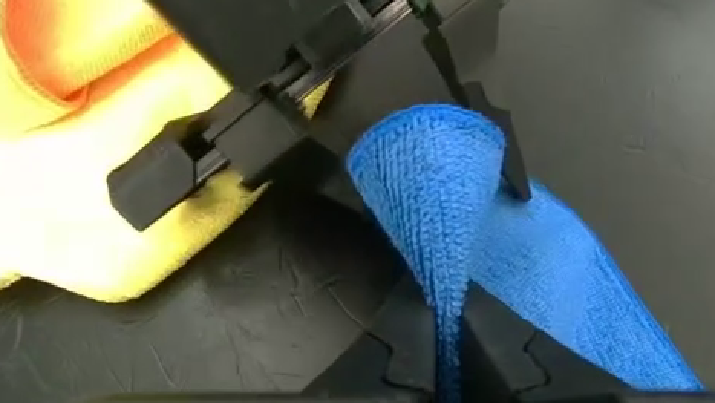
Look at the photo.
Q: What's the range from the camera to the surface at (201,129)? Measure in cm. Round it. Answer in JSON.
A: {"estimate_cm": 16}
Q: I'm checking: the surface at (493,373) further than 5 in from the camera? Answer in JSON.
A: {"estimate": false}
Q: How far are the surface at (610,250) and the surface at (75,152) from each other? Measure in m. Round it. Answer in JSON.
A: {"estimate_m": 0.22}
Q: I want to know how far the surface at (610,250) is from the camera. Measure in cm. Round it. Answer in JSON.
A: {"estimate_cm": 19}
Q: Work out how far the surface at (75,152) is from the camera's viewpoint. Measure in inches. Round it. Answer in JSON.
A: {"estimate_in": 8}
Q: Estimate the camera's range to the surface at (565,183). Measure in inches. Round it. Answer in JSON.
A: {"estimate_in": 8}
